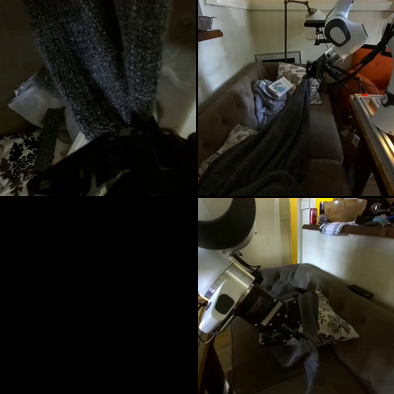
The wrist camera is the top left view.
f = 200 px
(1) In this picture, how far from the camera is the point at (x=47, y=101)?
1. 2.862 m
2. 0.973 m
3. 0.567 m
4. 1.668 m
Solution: 3. 0.567 m
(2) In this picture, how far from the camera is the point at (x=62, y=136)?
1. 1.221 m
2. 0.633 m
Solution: 2. 0.633 m
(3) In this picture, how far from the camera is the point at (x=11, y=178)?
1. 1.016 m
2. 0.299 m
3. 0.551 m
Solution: 3. 0.551 m
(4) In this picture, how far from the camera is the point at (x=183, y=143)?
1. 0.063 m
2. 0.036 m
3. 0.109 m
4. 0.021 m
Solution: 3. 0.109 m
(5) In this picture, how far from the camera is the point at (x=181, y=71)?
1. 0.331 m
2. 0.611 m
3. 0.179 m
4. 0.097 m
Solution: 2. 0.611 m
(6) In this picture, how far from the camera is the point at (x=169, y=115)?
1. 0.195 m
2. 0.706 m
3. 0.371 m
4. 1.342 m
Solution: 2. 0.706 m
